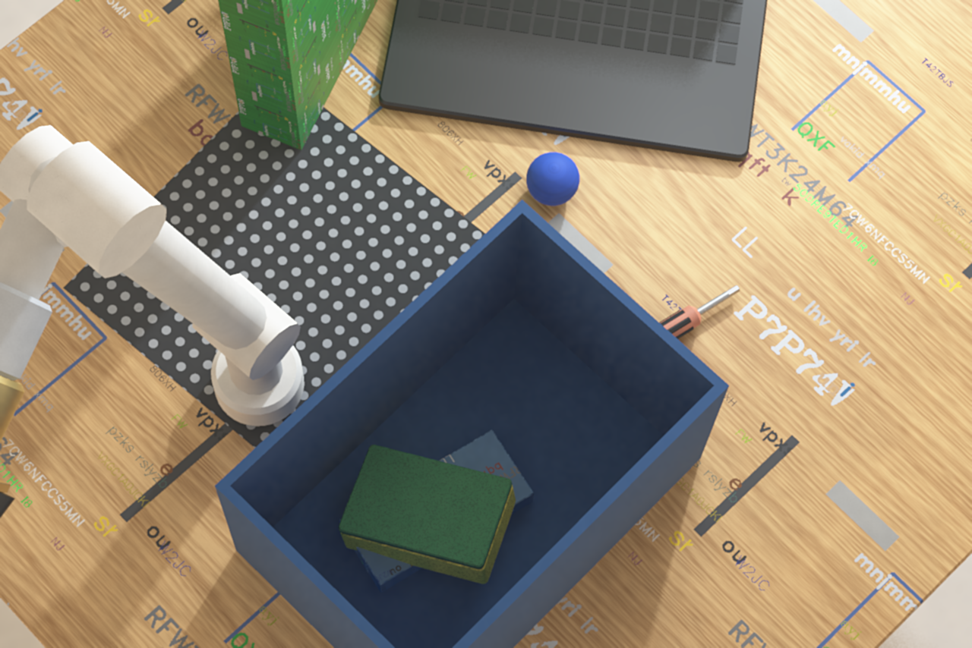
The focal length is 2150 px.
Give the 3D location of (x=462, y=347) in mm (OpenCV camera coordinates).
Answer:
(-19, 19, 1674)

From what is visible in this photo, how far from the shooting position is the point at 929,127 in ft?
5.760

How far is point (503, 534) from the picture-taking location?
5.213ft

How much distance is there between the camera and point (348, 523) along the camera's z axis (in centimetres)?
157.3

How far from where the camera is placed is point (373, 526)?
5.150 feet

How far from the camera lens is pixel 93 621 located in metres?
1.594

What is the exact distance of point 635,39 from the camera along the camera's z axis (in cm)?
176.4

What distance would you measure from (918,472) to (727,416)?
15.2 cm

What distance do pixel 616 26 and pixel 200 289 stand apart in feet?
1.798

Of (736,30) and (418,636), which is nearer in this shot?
(418,636)

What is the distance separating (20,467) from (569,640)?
43.6 cm

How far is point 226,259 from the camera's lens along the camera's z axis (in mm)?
1699

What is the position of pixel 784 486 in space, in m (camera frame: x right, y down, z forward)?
(0.228, 0.125, 1.644)

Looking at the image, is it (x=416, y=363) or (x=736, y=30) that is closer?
(x=416, y=363)

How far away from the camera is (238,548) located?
159.7 cm

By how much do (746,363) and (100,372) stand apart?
1.647ft

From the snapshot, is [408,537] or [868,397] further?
[868,397]
